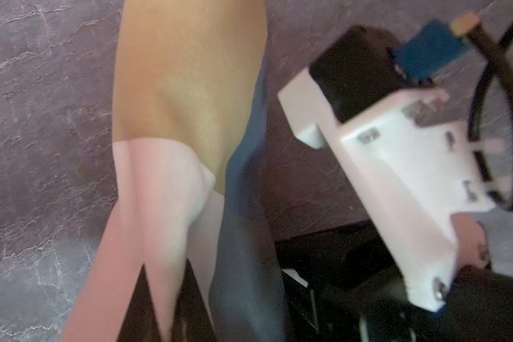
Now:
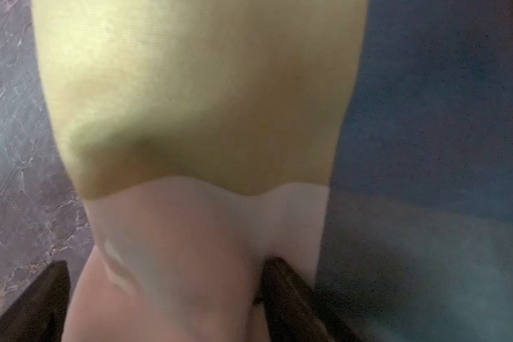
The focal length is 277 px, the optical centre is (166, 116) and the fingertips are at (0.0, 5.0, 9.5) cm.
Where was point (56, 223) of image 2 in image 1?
out of view
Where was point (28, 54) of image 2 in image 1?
out of view
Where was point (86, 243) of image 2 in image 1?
[12, 268]
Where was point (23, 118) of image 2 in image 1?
out of view
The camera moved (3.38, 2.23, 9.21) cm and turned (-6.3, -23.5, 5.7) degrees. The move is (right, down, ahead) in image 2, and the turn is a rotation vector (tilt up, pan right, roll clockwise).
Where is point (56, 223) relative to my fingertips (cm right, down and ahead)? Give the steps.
Same point in image 1: out of view, so can't triangulate
Depth by eye: about 17.3 cm
Right of the camera: about -6.9 cm
Down from the camera: about 6.3 cm
Offset = (right, down, depth) - fingertips = (-6.9, 6.3, 17.3) - (0.0, 5.0, 9.5) = (-6.9, 1.3, 7.8) cm
Between the fingers? no
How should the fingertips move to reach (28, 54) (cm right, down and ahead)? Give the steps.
Same point in image 1: out of view, so can't triangulate
Depth by eye: about 21.4 cm
Right of the camera: about -10.7 cm
Down from the camera: about -4.5 cm
Offset = (right, down, depth) - fingertips = (-10.7, -4.5, 21.4) - (0.0, 5.0, 9.5) = (-10.7, -9.5, 11.9) cm
Between the fingers? no
